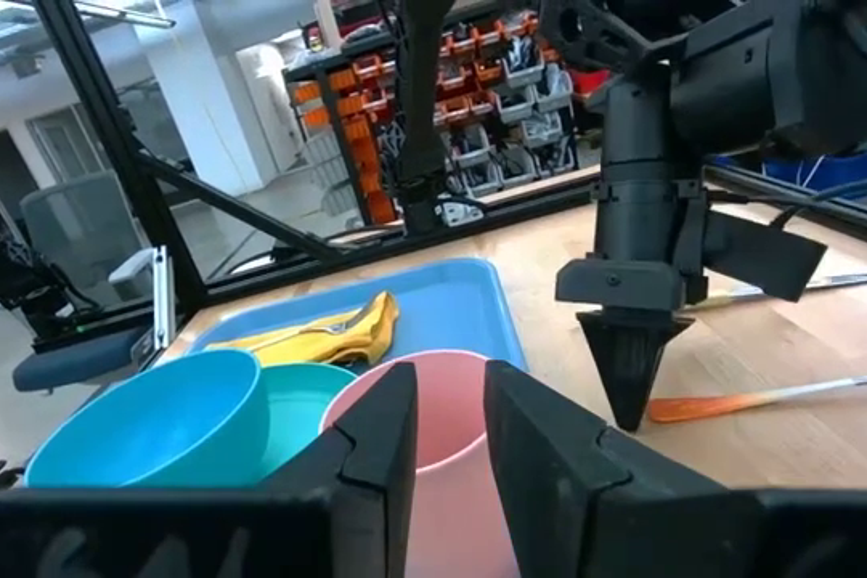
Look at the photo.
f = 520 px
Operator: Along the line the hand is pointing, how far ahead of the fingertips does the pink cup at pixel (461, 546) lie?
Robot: 5.2 cm
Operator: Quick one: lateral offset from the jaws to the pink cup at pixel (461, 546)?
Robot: 1.4 cm to the right
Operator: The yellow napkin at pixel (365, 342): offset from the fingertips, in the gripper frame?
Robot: 3.8 cm to the left; 14.3 cm down; 30.7 cm forward
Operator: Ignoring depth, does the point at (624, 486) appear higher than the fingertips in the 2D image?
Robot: no
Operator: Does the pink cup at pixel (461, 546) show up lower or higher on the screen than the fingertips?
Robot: lower
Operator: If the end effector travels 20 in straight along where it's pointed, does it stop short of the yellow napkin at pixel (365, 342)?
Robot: no
